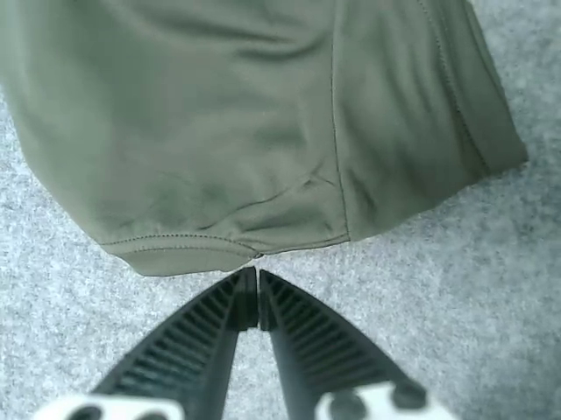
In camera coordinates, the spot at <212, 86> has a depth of 21.8 cm.
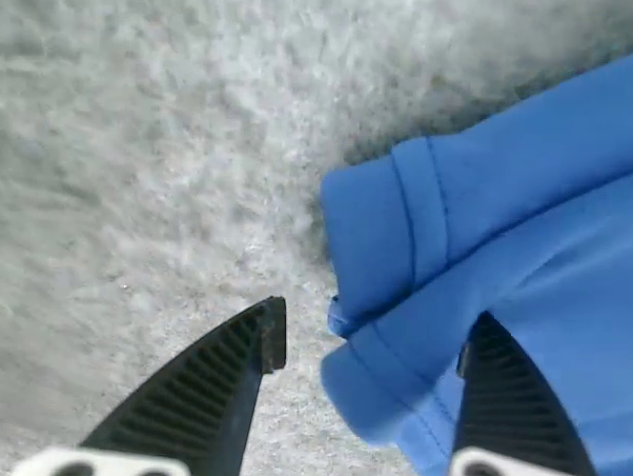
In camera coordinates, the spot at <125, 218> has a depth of 13.0 cm.
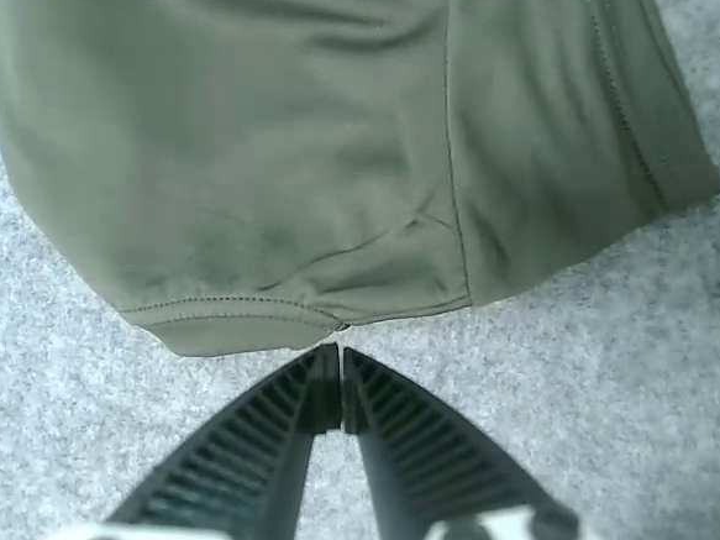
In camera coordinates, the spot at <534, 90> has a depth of 19.6 cm.
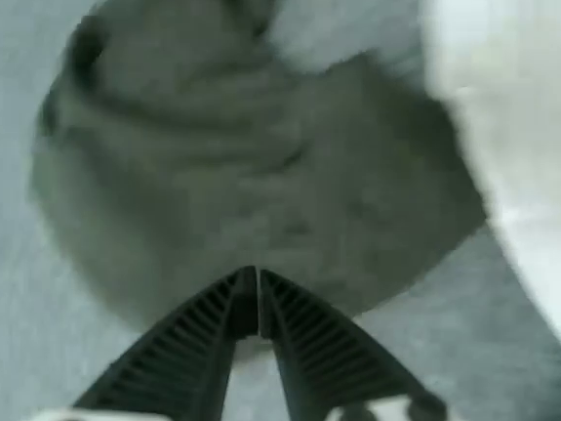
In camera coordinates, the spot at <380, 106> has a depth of 25.6 cm.
